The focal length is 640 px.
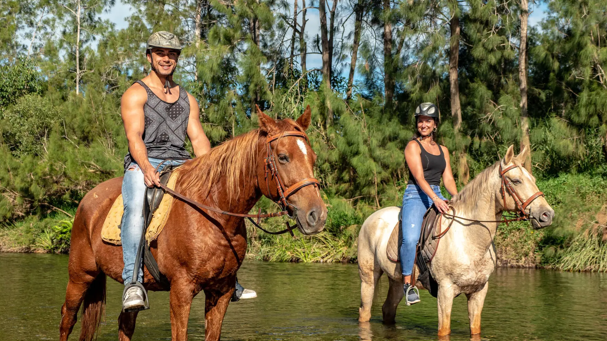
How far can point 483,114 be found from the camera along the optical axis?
1753 cm

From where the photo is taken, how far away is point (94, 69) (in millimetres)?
30814

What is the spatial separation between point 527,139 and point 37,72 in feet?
94.7

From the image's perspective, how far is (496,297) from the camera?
36.2ft

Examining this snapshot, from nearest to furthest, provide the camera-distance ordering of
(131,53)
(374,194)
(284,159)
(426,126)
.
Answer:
(284,159), (426,126), (374,194), (131,53)

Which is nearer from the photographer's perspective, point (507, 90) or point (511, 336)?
point (511, 336)

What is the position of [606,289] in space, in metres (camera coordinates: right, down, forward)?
(5.61, 2.20, 11.90)

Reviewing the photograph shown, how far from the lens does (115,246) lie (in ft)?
16.6

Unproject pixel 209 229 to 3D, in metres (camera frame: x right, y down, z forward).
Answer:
(-0.66, 0.41, 4.46)

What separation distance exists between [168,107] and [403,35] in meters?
12.1

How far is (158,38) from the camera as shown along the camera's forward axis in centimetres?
493

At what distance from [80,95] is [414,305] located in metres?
17.7

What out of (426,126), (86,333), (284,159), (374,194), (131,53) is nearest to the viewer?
(284,159)

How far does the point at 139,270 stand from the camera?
15.1 ft

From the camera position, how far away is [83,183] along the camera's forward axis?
21164mm

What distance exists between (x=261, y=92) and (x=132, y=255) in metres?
15.0

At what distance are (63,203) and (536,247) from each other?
16.2m

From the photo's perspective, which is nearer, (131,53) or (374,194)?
(374,194)

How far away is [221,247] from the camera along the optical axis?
14.6ft

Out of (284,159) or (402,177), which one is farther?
(402,177)

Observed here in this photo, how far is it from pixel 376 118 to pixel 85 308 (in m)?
12.7

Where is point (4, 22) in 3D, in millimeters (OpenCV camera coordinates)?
(-18959, -9414, 40237)

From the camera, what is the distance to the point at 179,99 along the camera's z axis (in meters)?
5.08
